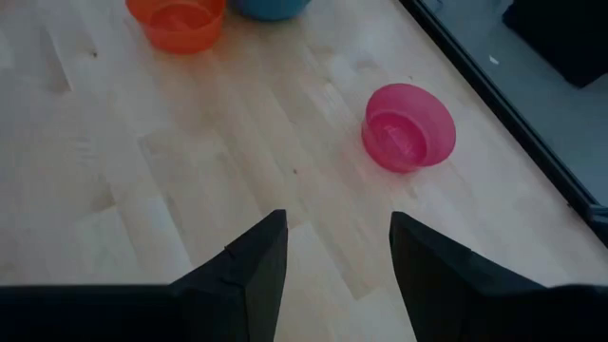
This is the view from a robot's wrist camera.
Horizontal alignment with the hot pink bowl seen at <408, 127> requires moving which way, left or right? right
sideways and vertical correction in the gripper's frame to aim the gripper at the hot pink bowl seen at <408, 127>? 13.2 centimeters to the right / 3.7 centimeters down
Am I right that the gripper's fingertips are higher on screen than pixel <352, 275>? yes
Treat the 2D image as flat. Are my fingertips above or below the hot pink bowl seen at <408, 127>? below
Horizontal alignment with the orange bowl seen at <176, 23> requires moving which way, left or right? left
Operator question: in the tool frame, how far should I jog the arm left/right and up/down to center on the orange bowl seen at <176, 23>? 19.3 centimeters to the left / 10.0 centimeters up
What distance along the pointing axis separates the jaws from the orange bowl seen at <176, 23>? 37.8 centimeters
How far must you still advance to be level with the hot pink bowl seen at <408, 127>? 32.7 centimeters
